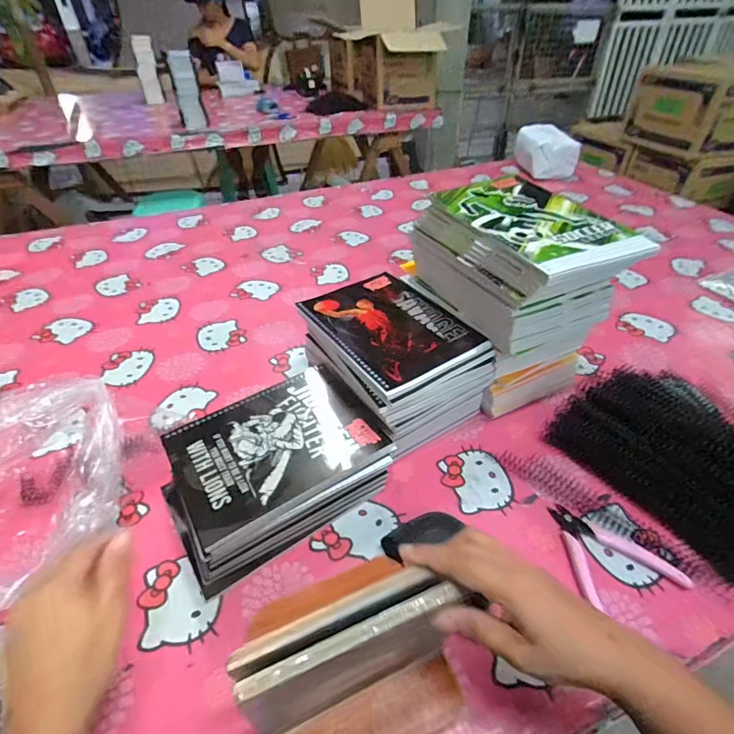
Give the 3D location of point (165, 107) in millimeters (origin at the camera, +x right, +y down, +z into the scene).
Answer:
(-1000, -1288, 2132)

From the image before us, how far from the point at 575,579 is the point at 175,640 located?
1.192 ft

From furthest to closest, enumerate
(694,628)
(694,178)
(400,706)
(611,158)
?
1. (611,158)
2. (694,178)
3. (694,628)
4. (400,706)

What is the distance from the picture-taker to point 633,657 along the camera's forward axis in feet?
0.854

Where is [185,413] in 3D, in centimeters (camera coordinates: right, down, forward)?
(-23.9, 6.2, 56.8)

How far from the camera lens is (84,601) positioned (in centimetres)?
27.8

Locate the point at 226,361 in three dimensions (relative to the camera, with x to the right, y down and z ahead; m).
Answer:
(-0.212, -0.008, 0.649)

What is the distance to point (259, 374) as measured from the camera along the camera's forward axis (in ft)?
2.049

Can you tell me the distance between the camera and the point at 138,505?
0.466 metres

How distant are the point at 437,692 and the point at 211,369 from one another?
1.587ft

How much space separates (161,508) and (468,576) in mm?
342

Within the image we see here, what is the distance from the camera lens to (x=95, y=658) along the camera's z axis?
0.871ft

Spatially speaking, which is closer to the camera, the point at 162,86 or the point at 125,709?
the point at 125,709

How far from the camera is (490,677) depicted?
345 mm

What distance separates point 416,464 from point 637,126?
7.521 ft

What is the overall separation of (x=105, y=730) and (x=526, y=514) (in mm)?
408

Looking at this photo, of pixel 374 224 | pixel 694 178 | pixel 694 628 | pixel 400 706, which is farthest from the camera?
pixel 694 178

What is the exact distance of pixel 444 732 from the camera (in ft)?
1.053

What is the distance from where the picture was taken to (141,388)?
0.606 m

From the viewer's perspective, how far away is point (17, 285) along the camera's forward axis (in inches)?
32.37

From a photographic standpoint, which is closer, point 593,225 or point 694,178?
point 593,225

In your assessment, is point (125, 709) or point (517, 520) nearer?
point (125, 709)

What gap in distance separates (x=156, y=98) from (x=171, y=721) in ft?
8.814
